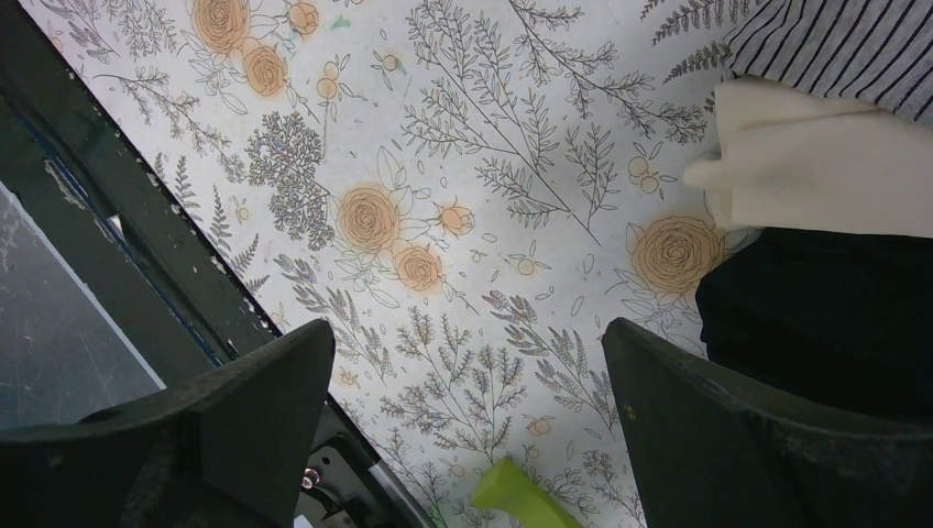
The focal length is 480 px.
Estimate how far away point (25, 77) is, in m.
0.332
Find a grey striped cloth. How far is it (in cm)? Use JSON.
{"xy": [844, 48], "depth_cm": 16.5}
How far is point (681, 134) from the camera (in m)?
0.223
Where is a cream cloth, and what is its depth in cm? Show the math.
Position in the image: (818, 165)
Endpoints: (807, 228), (812, 96)
Apparent span = √((812 - 807)² + (228 - 96)²) = 132 px
Real span ≈ 4.9 cm
Depth = focal length · real span / apparent span = 480 · 4.9 / 132 = 17.8 cm
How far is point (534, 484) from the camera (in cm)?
29.6
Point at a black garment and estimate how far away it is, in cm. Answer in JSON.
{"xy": [814, 303], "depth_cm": 18.3}
